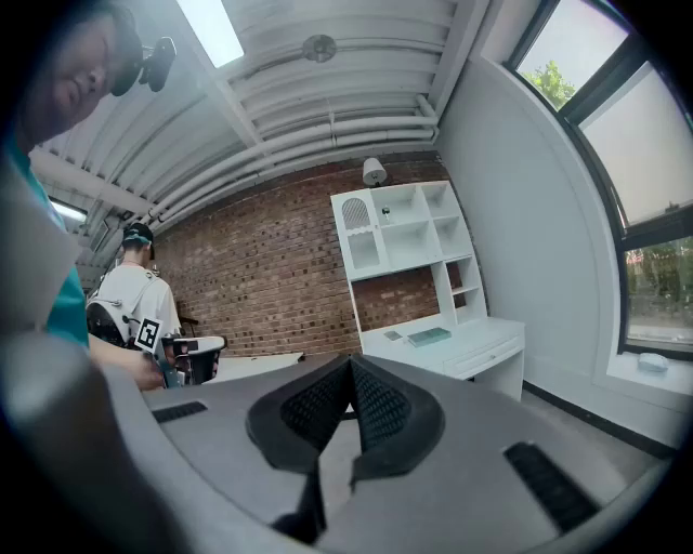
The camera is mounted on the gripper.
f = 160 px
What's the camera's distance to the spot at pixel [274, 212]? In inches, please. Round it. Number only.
59
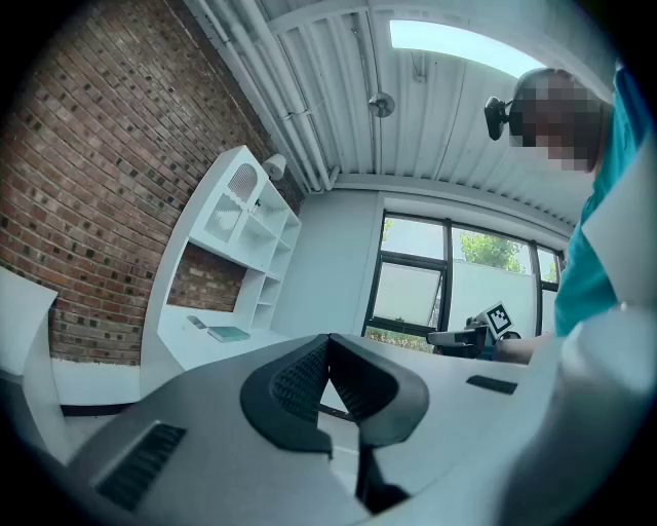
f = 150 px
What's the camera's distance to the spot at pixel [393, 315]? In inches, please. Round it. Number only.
70
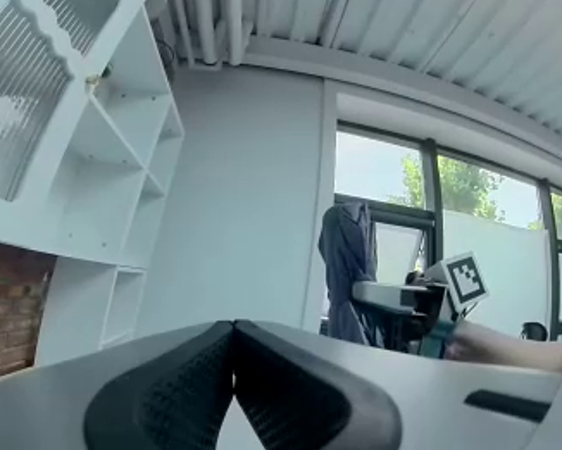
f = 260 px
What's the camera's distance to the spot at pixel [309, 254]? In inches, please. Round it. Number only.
56
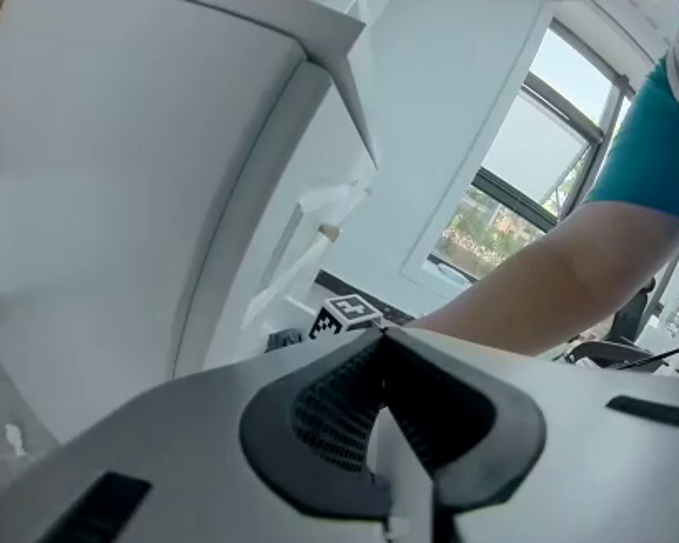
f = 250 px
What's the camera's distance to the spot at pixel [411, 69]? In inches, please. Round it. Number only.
40
